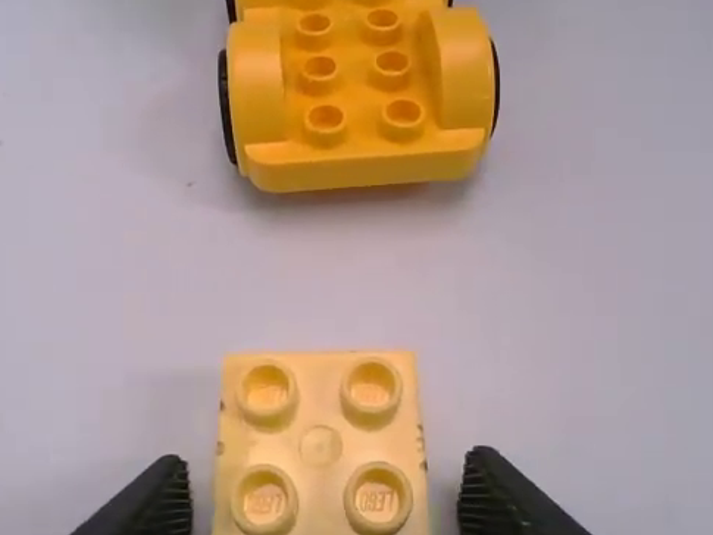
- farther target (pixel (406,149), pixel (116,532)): Pixel (406,149).
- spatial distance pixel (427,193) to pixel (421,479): 7.4 cm.
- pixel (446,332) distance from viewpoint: 11.8 cm.
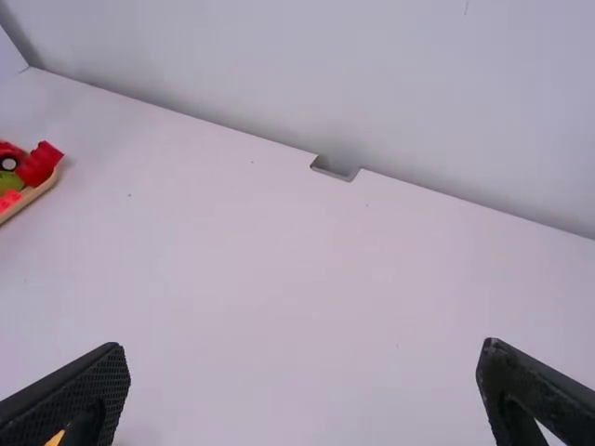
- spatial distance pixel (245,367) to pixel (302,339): 5.8 cm.
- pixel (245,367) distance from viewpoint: 33.5 cm.
